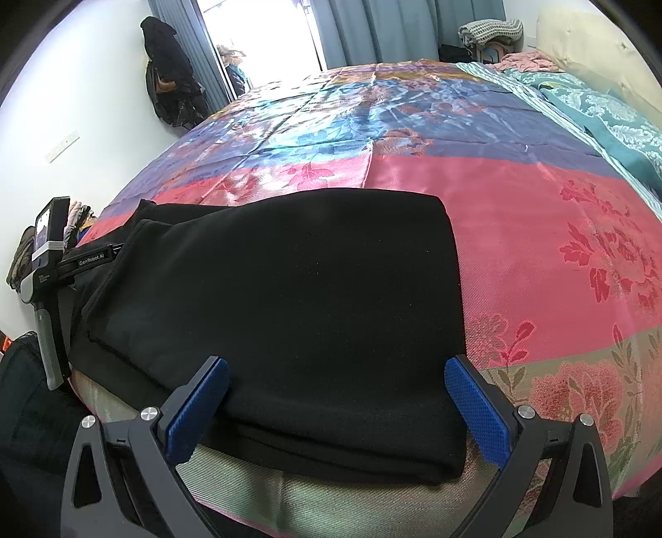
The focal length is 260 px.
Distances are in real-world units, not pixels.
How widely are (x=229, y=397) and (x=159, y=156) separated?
3.398 feet

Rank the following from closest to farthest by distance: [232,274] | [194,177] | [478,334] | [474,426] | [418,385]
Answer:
[474,426], [418,385], [478,334], [232,274], [194,177]

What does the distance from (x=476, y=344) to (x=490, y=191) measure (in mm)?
164

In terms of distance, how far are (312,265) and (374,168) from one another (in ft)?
0.581

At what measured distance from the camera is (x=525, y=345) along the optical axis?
114mm

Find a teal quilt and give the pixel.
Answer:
(613, 121)

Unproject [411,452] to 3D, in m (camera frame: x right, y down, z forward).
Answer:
(0.031, 0.068, 0.083)

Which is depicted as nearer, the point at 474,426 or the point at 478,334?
the point at 474,426

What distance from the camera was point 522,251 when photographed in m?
0.154

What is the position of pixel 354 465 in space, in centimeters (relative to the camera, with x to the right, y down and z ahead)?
(0.8, 7.6, 8.7)

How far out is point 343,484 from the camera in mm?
92

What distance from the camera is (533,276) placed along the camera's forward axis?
0.139m

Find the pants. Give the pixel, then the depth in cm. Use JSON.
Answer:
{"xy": [310, 281], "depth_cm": 14.3}

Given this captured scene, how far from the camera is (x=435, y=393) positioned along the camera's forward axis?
10.1 cm

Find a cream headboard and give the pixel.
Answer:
[590,46]

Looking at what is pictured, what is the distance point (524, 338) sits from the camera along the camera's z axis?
0.383 ft

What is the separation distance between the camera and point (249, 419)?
100 millimetres

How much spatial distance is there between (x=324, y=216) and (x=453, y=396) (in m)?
0.128

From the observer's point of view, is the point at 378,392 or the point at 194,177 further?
the point at 194,177

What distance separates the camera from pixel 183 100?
1.636m
